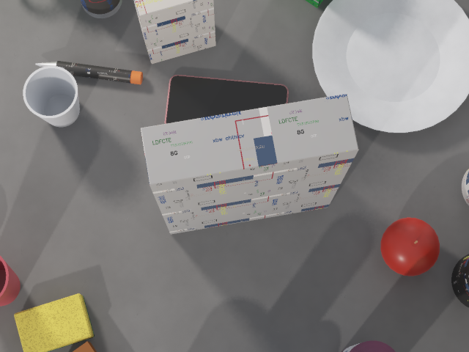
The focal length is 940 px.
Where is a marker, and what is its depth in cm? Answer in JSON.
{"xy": [98, 72], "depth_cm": 123.7}
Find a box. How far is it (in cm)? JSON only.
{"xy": [250, 163], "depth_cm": 91.1}
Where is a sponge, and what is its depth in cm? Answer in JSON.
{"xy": [54, 325], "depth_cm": 115.7}
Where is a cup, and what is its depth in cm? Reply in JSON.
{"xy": [53, 95], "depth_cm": 124.2}
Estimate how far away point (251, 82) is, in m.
1.24
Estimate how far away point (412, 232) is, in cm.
114.2
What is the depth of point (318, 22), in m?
1.25
